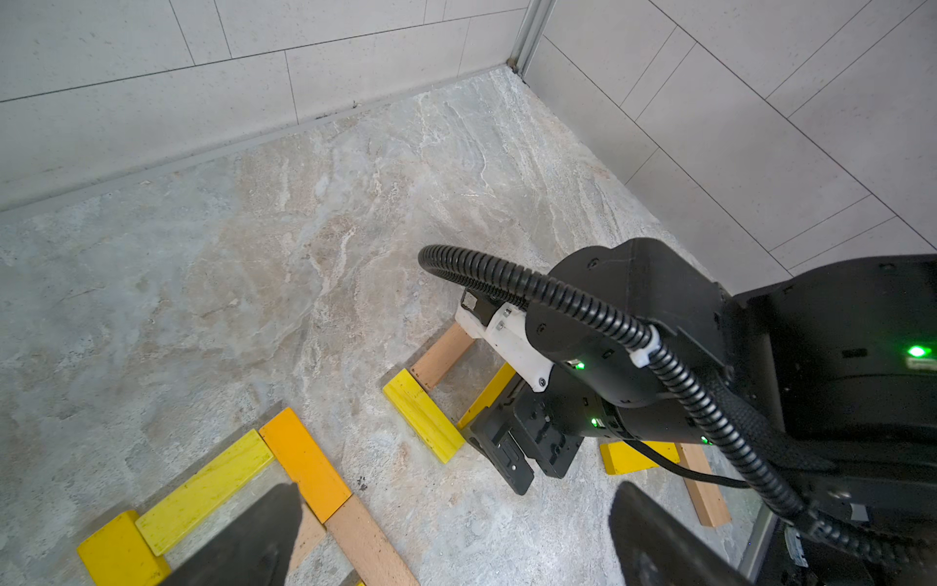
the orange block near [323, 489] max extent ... 8.7 centimetres
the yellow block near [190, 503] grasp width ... 2.9 centimetres
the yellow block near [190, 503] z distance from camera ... 24.2 centimetres
